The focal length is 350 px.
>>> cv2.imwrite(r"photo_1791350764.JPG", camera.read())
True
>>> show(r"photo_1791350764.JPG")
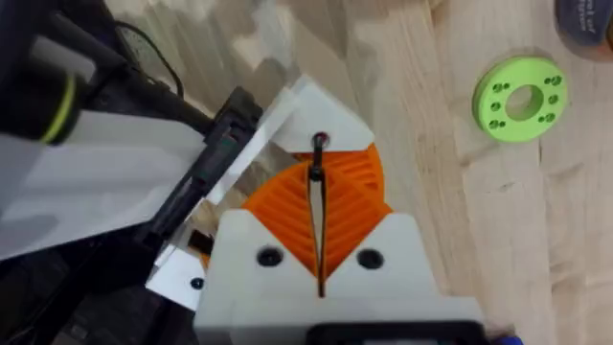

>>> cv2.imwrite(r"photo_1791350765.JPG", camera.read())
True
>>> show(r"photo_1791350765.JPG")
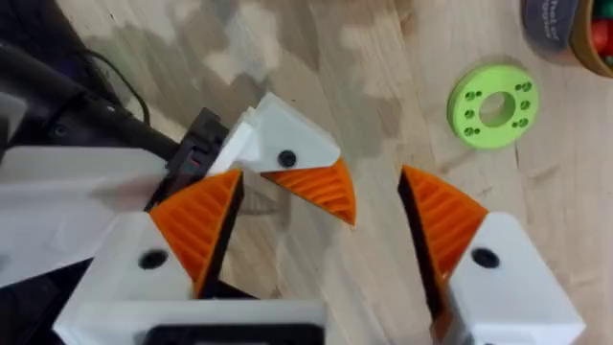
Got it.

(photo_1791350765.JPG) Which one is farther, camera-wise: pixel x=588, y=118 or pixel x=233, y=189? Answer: Pixel x=588, y=118.
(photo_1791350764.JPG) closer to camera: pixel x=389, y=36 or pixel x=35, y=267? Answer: Pixel x=389, y=36.
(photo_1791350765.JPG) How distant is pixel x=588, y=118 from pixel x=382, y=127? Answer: ~22.3 cm.
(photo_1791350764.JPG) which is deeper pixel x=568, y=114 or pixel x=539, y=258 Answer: Pixel x=539, y=258.
